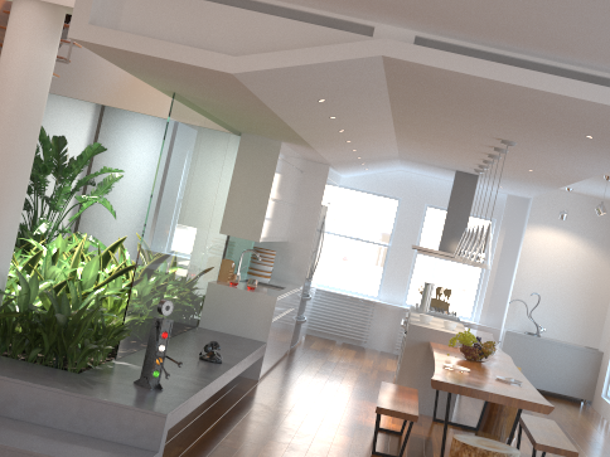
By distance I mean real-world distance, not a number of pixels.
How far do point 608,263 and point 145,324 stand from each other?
824 centimetres

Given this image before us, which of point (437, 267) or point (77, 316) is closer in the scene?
point (77, 316)

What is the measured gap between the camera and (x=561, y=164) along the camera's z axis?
9.29 meters

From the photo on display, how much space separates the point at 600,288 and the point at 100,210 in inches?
274

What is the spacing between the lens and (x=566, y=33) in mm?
5028

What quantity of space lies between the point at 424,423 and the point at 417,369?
2.25 feet

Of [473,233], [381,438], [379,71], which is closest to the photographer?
[379,71]

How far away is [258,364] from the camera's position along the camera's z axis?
10655 millimetres

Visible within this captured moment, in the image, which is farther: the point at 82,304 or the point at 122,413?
the point at 82,304

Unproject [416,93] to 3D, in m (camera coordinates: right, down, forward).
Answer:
(0.70, -0.84, 6.93)

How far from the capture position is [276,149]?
35.0 ft

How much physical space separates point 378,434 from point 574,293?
21.3 ft

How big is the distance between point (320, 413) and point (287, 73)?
14.2ft

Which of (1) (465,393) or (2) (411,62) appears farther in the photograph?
(1) (465,393)

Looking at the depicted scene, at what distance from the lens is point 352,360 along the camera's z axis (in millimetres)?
13782

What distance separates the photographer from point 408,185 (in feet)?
51.2

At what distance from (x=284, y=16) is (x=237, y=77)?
0.41m

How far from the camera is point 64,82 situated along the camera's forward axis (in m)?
11.4

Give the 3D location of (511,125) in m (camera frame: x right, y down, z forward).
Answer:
(1.38, -0.69, 7.41)

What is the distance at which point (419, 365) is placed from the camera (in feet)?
35.2

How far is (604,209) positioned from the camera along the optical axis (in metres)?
11.3

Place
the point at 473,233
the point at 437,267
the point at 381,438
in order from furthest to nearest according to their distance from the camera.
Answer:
the point at 437,267
the point at 473,233
the point at 381,438

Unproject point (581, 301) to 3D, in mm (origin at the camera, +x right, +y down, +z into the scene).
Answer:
(3723, 984, 14828)
